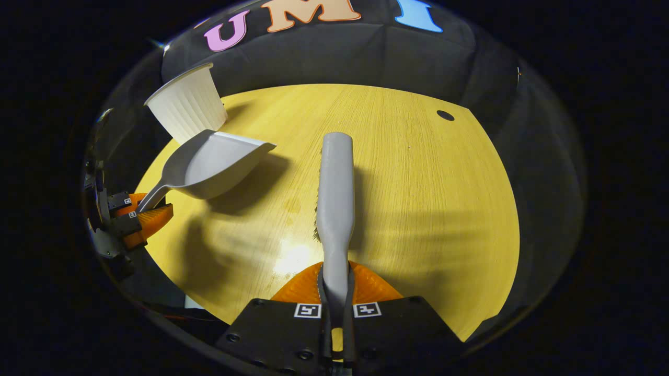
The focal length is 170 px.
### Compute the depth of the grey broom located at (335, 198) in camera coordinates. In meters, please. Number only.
0.126

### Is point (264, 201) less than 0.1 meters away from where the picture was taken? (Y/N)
N

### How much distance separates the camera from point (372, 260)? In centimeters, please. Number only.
16.2

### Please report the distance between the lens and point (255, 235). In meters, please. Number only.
0.182

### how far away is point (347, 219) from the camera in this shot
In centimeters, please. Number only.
12.0

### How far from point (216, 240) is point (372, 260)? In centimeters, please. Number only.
20.3

